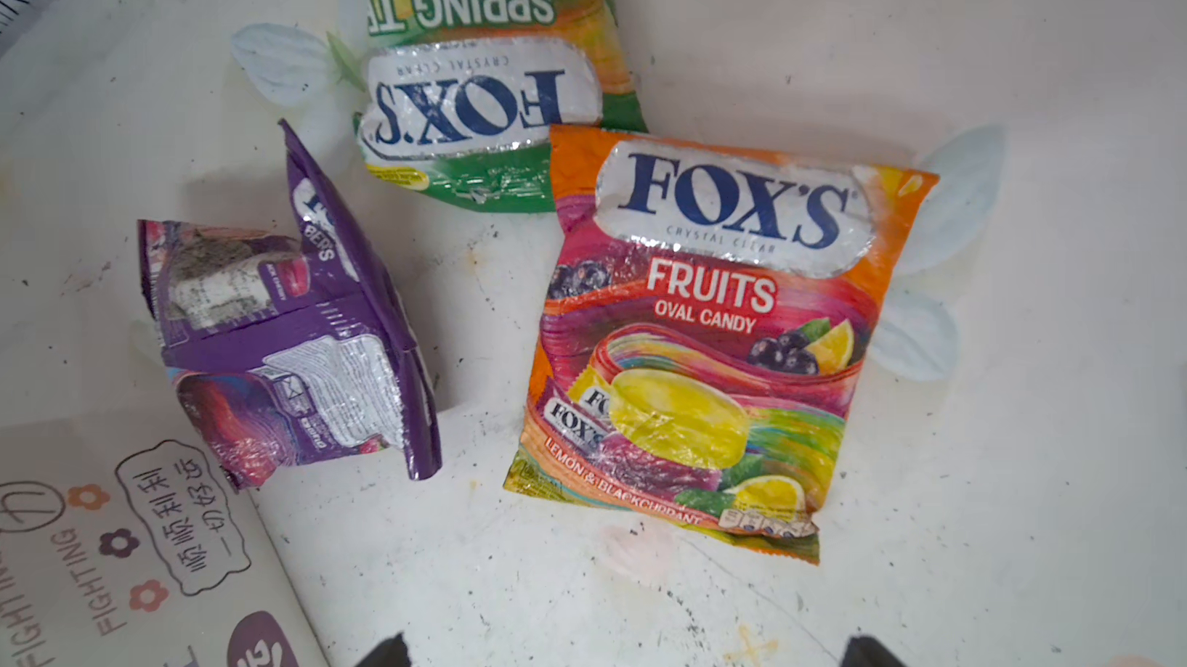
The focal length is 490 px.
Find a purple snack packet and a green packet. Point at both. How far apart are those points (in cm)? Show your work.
Purple snack packet: pixel (288, 345), depth ≈ 20.0 cm
Green packet: pixel (497, 57), depth ≈ 16.3 cm
Difference in the image plane ≈ 12.9 cm
Depth difference = 20.0 - 16.3 = 3.7 cm
Total distance = sqrt(difference in the image plane^2 + depth difference^2) = sqrt(12.9^2 + 3.7^2) = 13.4 cm
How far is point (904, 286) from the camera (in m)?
0.186
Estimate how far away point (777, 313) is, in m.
0.170
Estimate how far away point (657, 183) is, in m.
0.165
